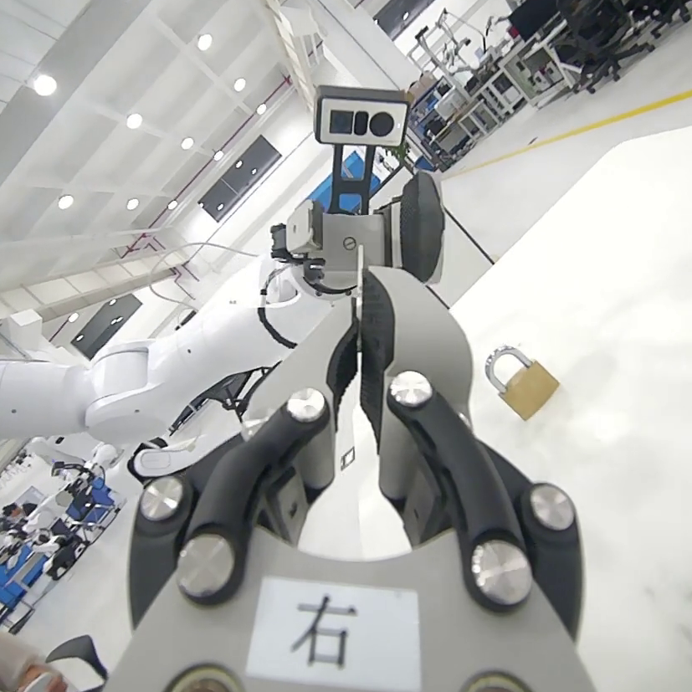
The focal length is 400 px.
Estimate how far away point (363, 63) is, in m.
4.327
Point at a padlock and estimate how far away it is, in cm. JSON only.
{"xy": [525, 383], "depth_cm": 33.6}
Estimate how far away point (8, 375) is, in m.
0.411
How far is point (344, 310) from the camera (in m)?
0.123
